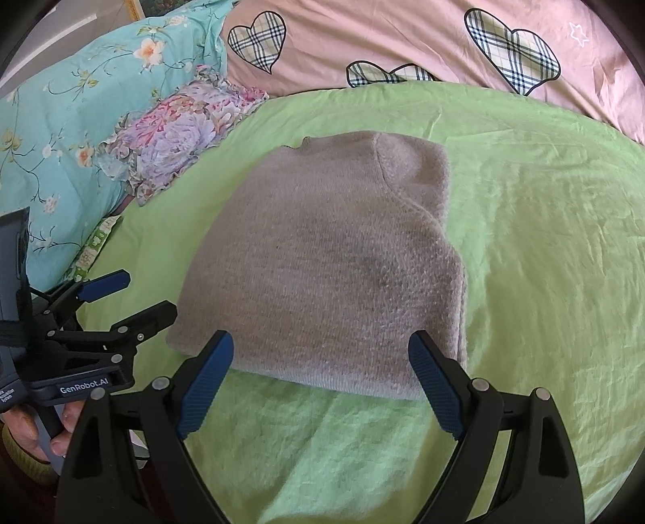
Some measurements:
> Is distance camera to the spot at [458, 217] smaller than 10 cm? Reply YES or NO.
NO
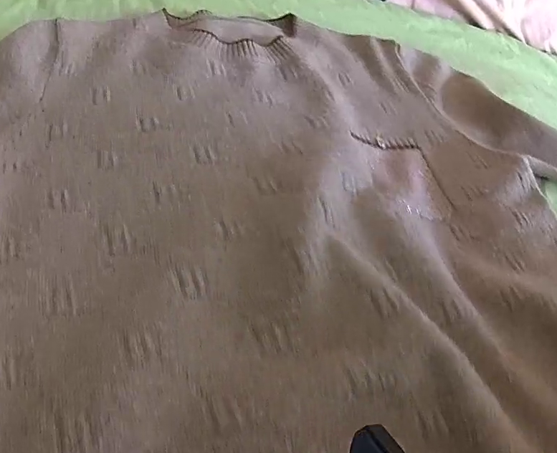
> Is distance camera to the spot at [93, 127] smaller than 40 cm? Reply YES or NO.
YES
